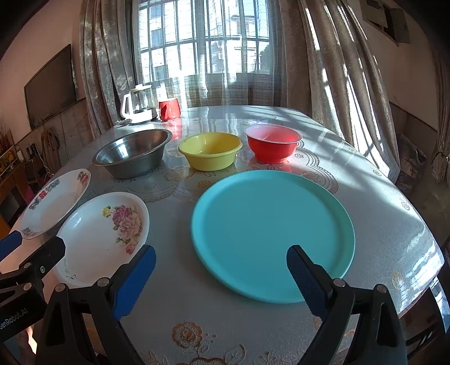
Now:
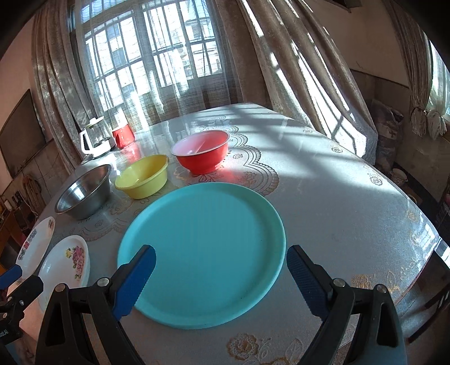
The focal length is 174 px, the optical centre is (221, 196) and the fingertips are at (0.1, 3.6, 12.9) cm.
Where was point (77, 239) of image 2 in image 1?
[127, 196]
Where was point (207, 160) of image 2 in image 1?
[278, 151]
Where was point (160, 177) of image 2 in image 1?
[233, 154]
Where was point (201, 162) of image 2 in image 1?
[272, 151]
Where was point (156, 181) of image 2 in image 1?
[228, 157]
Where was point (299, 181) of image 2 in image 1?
[352, 190]
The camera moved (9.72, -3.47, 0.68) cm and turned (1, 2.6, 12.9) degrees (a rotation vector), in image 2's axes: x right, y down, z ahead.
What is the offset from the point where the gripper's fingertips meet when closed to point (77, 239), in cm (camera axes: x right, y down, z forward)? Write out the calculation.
Same point in image 1: (127, 196)
Lens distortion: too large to triangulate
Depth ~ 20.0 cm
Right of the camera ~ -23.1 cm
Down from the camera ~ 6.8 cm
Offset = (right, down, depth) - fingertips = (-23.1, 6.8, 20.0) - (0.1, 3.6, 12.9) = (-23.2, 3.2, 7.1) cm
Between the fingers? no
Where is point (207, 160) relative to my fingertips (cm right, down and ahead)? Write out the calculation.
Same point in image 1: (278, 151)
Lens distortion: too large to triangulate
Depth ~ 28.4 cm
Right of the camera ~ -2.3 cm
Down from the camera ~ -6.1 cm
Offset = (right, down, depth) - fingertips = (-2.3, -6.1, 28.4) - (0.1, 3.6, 12.9) = (-2.4, -9.7, 15.5) cm
Between the fingers? no
